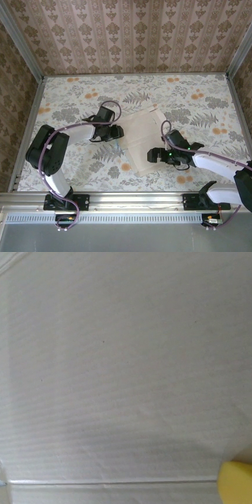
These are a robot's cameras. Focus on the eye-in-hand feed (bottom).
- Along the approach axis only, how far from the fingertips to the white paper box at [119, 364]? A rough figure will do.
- ~0.03 metres
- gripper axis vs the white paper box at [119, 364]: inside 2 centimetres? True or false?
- false
